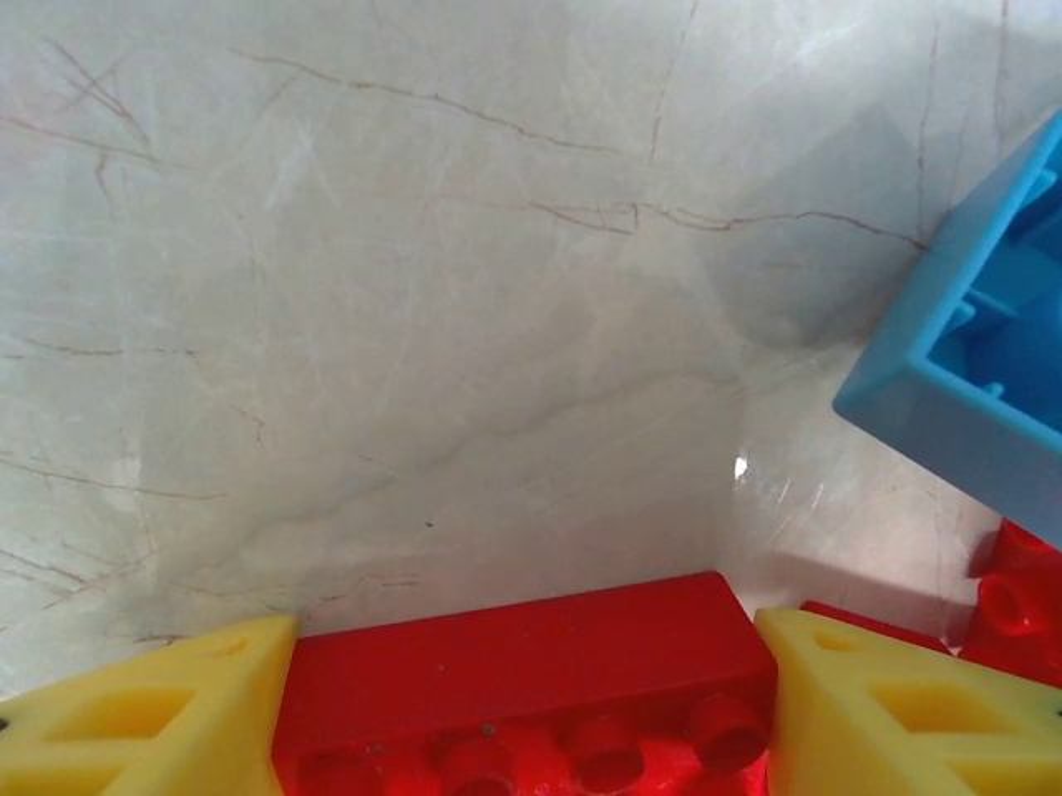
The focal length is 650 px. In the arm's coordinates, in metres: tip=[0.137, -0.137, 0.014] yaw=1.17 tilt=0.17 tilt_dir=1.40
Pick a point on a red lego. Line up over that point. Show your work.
Red lego: at (531, 655)
Where the gripper would land: (527, 646)
Offset right in the image ≈ -0.001 m
Offset up in the image ≈ 0.004 m
Image right, in the arm's axes = (cos(yaw), sin(yaw)) = (cos(1.17), sin(1.17)) = (0.390, 0.921)
Image up, in the arm's axes = (-sin(yaw), cos(yaw)) = (-0.921, 0.390)
Move = offset right × image right + offset up × image up = -0.001 × (0.390, 0.921) + 0.004 × (-0.921, 0.390) = (-0.004, 0.001) m
Goal = tip + move = (0.137, -0.137) + (-0.004, 0.001) = (0.133, -0.136) m
Length of the move = √((-0.004)² + 0.001²) = 0.004 m
Lined up already (within 0.02 m)? 0.004 < 0.02, so yes
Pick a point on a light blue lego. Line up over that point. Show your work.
Light blue lego: at (981, 367)
Where the gripper would land: (527, 646)
Offset right in the image ≈ 0.042 m
Offset up in the image ≈ 0.046 m
Image right, in the arm's axes = (cos(yaw), sin(yaw)) = (cos(1.17), sin(1.17)) = (0.390, 0.921)
Image up, in the arm's axes = (-sin(yaw), cos(yaw)) = (-0.921, 0.390)
Move = offset right × image right + offset up × image up = 0.042 × (0.390, 0.921) + 0.046 × (-0.921, 0.390) = (-0.026, 0.057) m
Goal = tip + move = (0.137, -0.137) + (-0.026, 0.057) = (0.111, -0.080) m
Length of the move = √((-0.026)² + 0.057²) = 0.063 m
Lined up already (within 0.02 m)? 0.063 ≥ 0.02, so no
